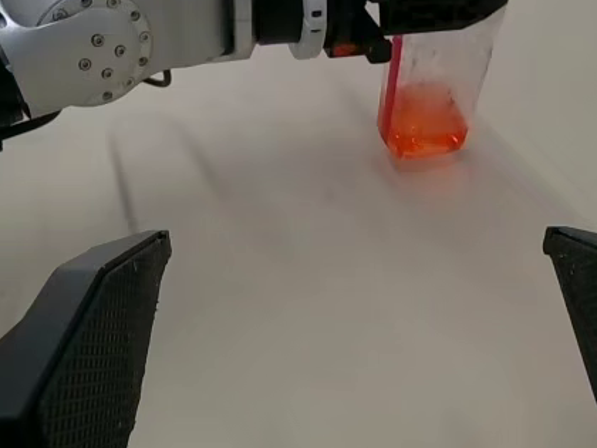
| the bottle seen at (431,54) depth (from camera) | 34.3 centimeters |
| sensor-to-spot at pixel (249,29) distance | 29.6 centimeters |
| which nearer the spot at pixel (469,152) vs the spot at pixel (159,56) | the spot at pixel (159,56) |
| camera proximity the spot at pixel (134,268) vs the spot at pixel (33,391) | the spot at pixel (33,391) |
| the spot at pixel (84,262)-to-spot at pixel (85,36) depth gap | 17.1 centimeters |
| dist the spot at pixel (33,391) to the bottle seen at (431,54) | 32.9 centimeters |
